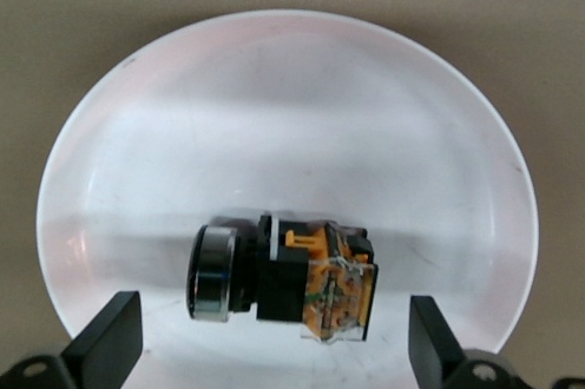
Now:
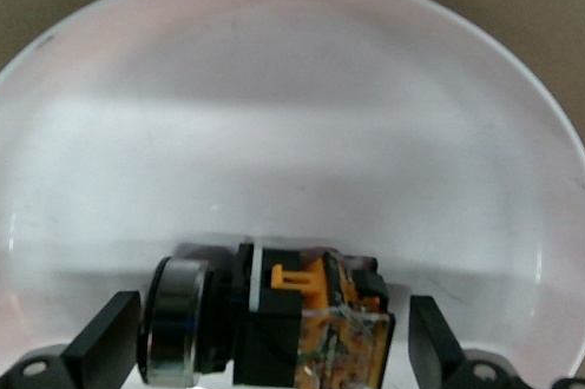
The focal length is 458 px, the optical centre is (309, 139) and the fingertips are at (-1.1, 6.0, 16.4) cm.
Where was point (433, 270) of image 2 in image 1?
[410, 237]
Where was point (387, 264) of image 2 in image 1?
[374, 232]
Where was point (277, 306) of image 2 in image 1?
[290, 257]
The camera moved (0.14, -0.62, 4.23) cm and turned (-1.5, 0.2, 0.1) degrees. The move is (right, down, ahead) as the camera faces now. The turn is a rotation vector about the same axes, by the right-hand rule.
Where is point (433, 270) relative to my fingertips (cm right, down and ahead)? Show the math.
Same point in image 1: (410, 237)
Lens distortion: small
Without the rotation = (410, 237) rotated by (1.5, -0.2, -0.1) degrees = (408, 224)
Shift in y = 224 - 270 = -46 px
Pixels from centre = 224 - 139 = 85 px
Depth = (focal length * move down - pixels from centre * move ahead) / shift = (458 * (-0.62) - 85 * 4.23) / (-46) = (-283.96 - 359.55) / (-46) = -643.51 / (-46) = 14.0 cm
Right of the camera = (x - centre x) * depth / focal length = (433 - 309) * 14.0 / 458 = 3.8 cm
Down from the camera = (y - centre y) * depth / focal length = (270 - 139) * 14.0 / 458 = 4.0 cm
From the fingertips = (right, down, depth) - fingertips = (3.8, 4.0, 14.0) - (-1.1, 6.0, 16.4) = (4.9, -2.0, -2.4) cm
Would the fingertips close on that exact spot? no
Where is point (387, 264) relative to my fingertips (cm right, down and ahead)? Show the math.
Same point in image 1: (374, 232)
Lens distortion: small
Without the rotation = (374, 232) rotated by (1.5, -0.2, -0.1) degrees = (372, 219)
Shift in y = 219 - 264 = -45 px
Pixels from centre = 219 - 139 = 80 px
Depth = (focal length * move down - pixels from centre * move ahead) / shift = (458 * (-0.62) - 80 * 4.23) / (-45) = (-283.96 - 338.4) / (-45) = -622.36 / (-45) = 13.8 cm
Right of the camera = (x - centre x) * depth / focal length = (387 - 309) * 13.8 / 458 = 2.4 cm
Down from the camera = (y - centre y) * depth / focal length = (264 - 139) * 13.8 / 458 = 3.8 cm
From the fingertips = (right, down, depth) - fingertips = (2.4, 3.8, 13.8) - (-1.1, 6.0, 16.4) = (3.5, -2.2, -2.6) cm
Would the fingertips close on that exact spot? no
